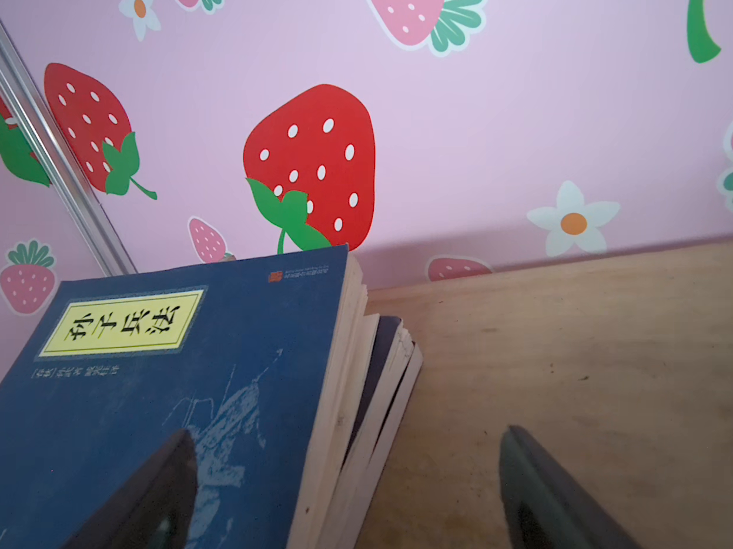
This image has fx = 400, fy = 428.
What's the along-axis gap between the gripper tips and the navy book located at (199,349)?
Approx. 7.6 cm

lateral delta fingertips to the navy book located at (199,349)
6.5 cm to the left

How far must you still advance to be level with the yellow label?
Approx. 10.2 cm

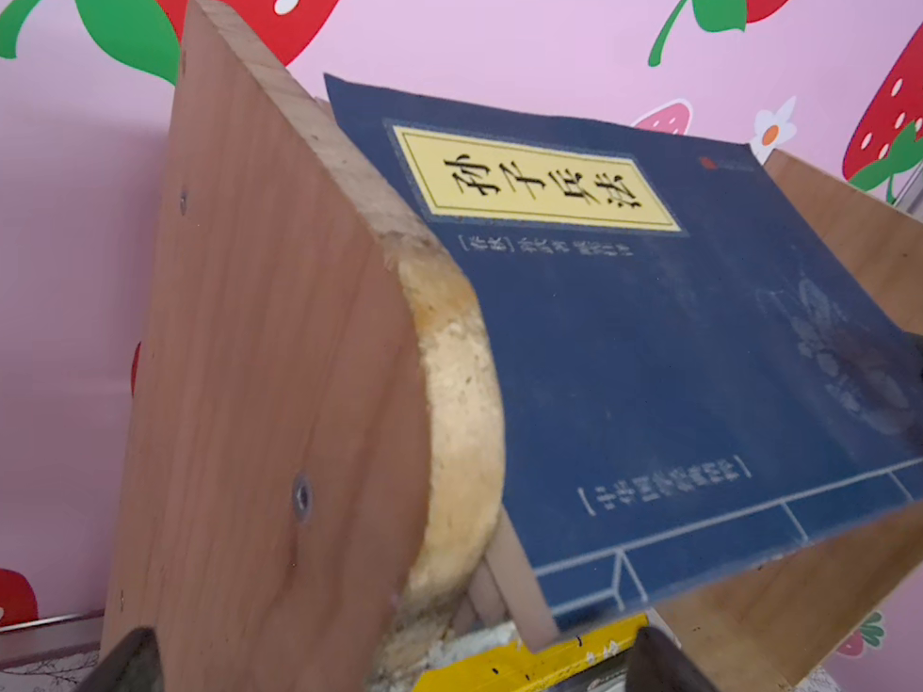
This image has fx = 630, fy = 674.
What's the along-axis gap between the gripper tips and the yellow label located at (477,178)?
Approx. 10.4 cm

lateral delta fingertips to the yellow label located at (477,178)
2.3 cm to the right

How far must you still advance to be level with the navy book?
Approx. 5.9 cm

